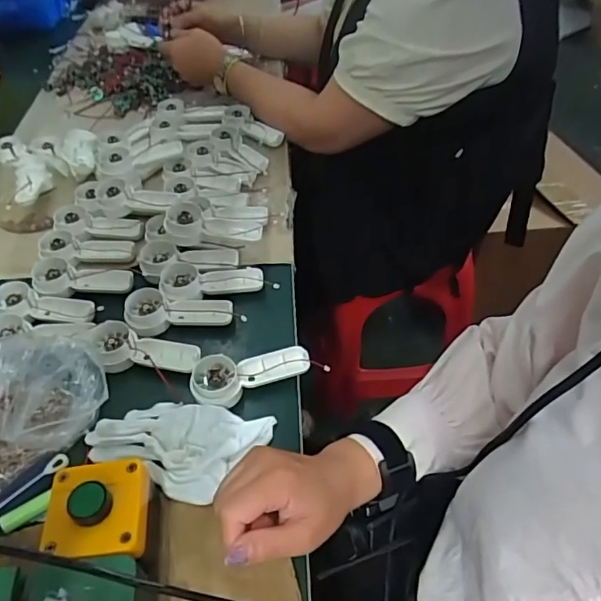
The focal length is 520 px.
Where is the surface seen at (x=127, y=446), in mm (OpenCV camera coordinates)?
(-150, 126, 443)

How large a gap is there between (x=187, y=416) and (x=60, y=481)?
0.389 feet

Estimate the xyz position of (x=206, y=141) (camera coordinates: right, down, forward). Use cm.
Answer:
(-13.8, -23.0, 76.2)

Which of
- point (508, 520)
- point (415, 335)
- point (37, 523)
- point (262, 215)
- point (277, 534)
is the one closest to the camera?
point (508, 520)

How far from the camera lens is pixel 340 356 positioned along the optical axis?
1.424m

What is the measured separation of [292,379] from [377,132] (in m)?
0.408

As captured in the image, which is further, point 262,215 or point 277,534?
point 262,215

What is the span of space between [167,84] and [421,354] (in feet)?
3.417

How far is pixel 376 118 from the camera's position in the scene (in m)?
0.721

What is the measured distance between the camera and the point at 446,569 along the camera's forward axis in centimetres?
40.5

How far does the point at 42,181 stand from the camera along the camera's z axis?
683 mm

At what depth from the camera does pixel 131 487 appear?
371 mm

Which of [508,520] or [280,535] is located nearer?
[508,520]

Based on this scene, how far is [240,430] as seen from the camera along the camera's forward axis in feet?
1.475

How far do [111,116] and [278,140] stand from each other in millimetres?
311

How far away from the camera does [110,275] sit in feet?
1.915

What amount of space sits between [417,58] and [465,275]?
19.78 inches

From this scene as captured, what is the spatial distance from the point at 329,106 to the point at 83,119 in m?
0.431

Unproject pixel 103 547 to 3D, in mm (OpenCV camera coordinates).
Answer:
(-133, 166, 341)

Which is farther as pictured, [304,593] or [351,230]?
[351,230]

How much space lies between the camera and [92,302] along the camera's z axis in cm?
55.0

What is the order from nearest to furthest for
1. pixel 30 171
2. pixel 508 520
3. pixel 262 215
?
pixel 508 520, pixel 262 215, pixel 30 171

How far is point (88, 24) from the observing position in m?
1.113
